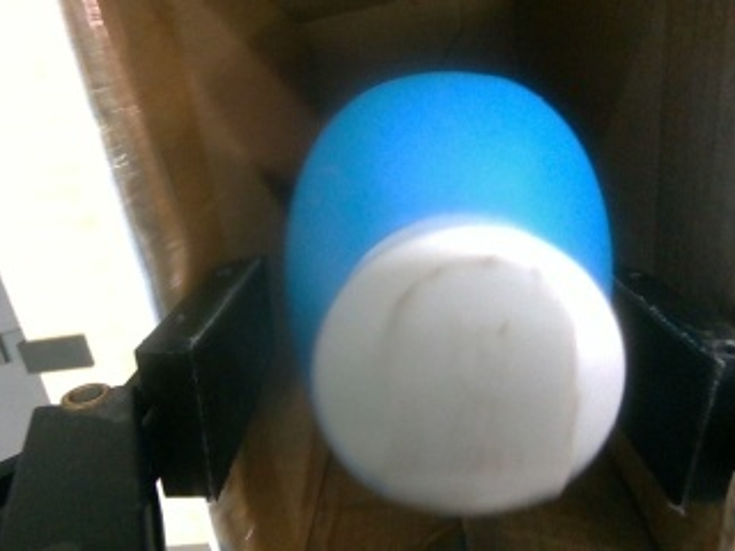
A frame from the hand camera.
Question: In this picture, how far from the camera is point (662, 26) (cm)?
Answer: 9

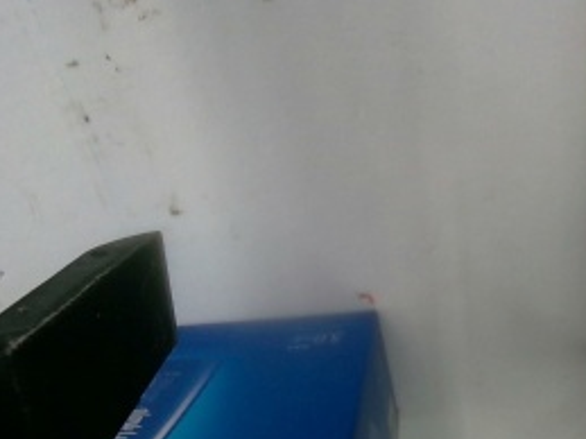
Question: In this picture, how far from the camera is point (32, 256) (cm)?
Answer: 38

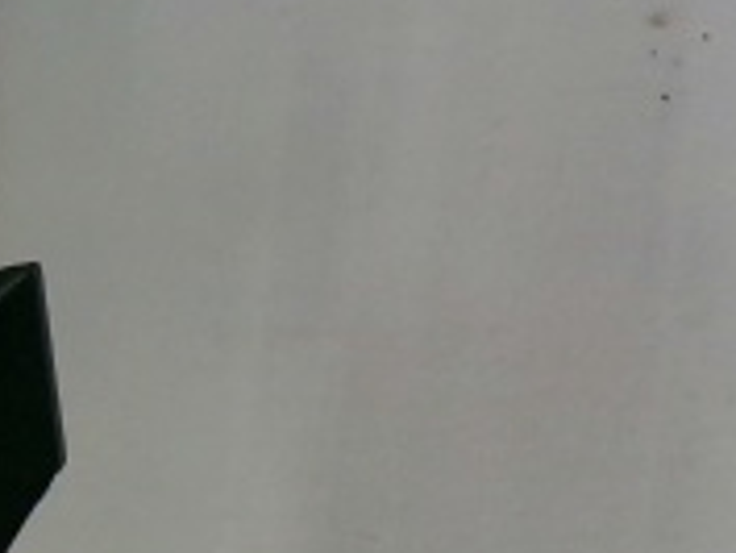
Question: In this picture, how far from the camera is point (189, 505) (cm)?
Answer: 25

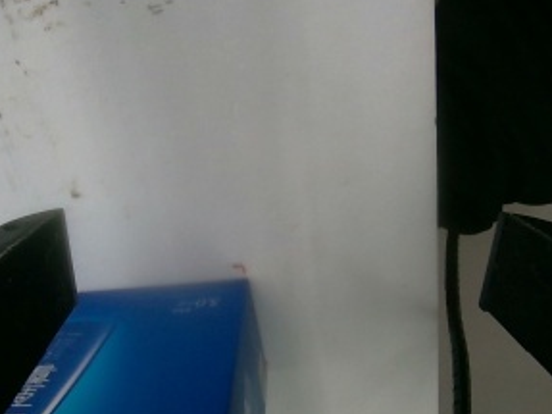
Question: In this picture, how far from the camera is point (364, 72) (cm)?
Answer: 27

